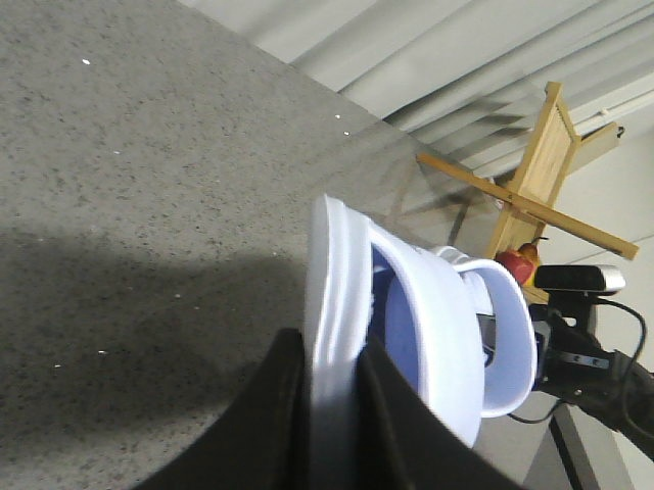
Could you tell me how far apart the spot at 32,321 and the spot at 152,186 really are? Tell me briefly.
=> Best guess: 13.3 centimetres.
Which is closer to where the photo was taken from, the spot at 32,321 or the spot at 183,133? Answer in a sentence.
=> The spot at 32,321 is nearer the lens.
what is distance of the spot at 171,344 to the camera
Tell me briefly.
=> 32.2 centimetres from the camera.
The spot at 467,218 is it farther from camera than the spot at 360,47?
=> Yes
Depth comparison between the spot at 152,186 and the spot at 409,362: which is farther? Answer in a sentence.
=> The spot at 152,186, it's more distant.
